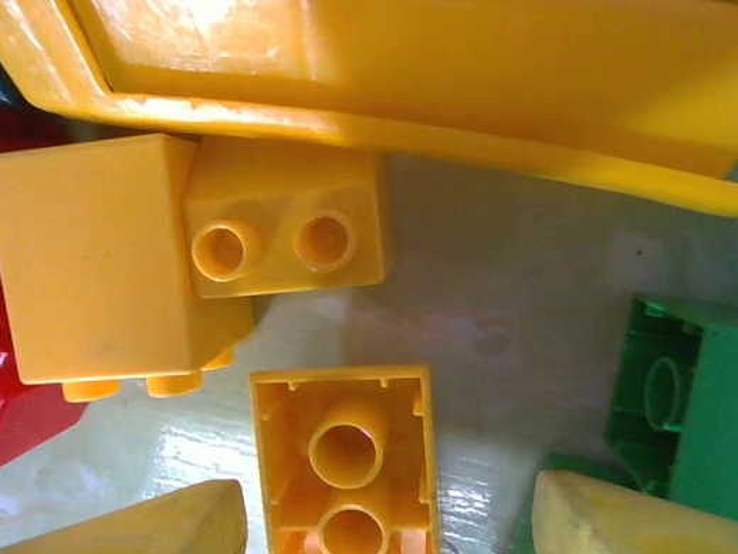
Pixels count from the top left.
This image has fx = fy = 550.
By my estimate, the spot at (98, 78) is 3.1 in from the camera.
The spot at (544, 24) and the spot at (202, 397) are 4.0 in apart.
Of the spot at (684, 185) and the spot at (637, 338), the one with the larger depth is the spot at (637, 338).
From where the picture was taken, the spot at (718, 412) is about 3.1 in away.
Seen from the camera, the spot at (544, 24) lies at a depth of 2.5 in.
Measured from the camera, the farther of the spot at (202, 397) and the spot at (30, 236) is the spot at (202, 397).
Measured point to point, the spot at (30, 236) and the spot at (637, 338) are 4.4 in apart.
